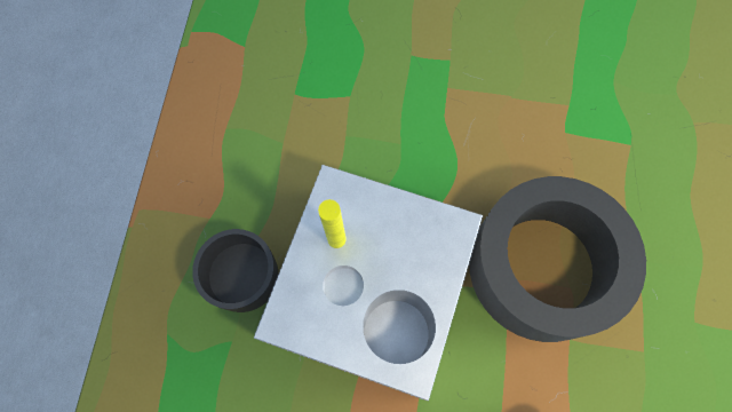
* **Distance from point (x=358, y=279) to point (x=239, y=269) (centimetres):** 10.2 cm
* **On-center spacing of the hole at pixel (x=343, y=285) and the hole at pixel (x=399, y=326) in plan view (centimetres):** 4.5 cm
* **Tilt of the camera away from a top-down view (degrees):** 18 degrees
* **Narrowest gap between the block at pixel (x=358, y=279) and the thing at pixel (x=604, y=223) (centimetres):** 0.4 cm
